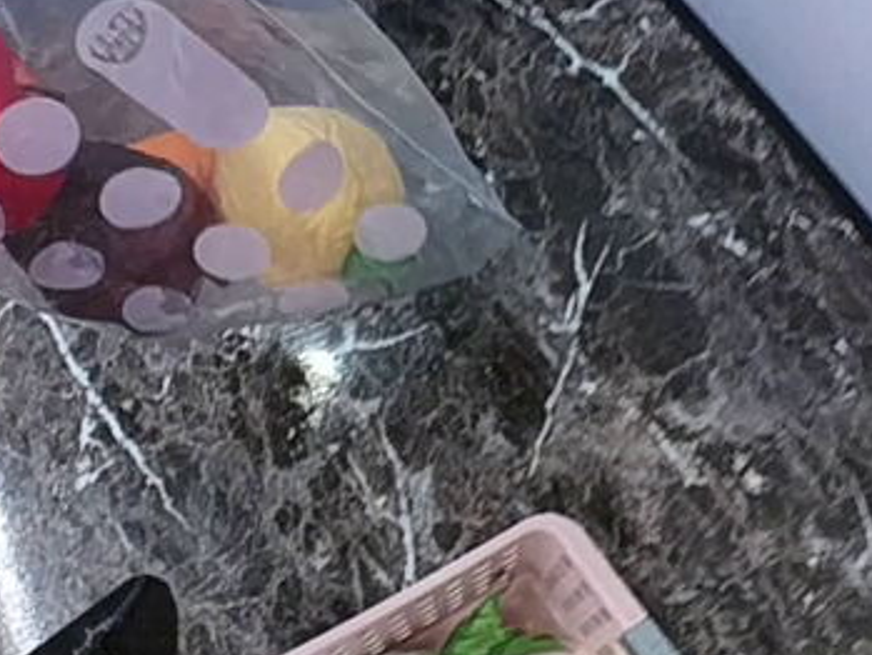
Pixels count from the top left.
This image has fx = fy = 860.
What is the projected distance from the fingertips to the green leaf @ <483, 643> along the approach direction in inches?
7 inches

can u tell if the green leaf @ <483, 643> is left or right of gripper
left

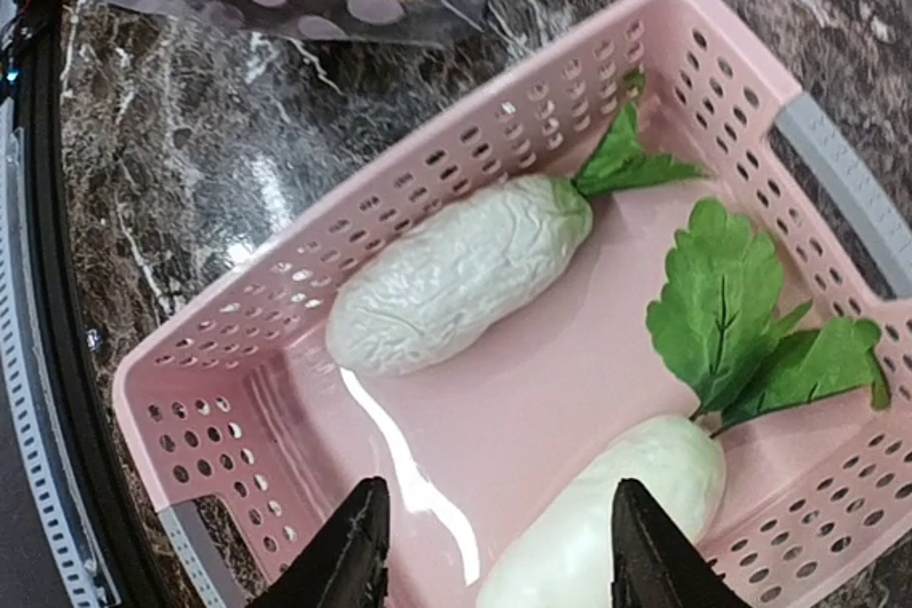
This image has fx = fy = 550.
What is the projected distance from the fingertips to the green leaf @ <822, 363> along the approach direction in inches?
3 inches

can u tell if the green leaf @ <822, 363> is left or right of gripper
right

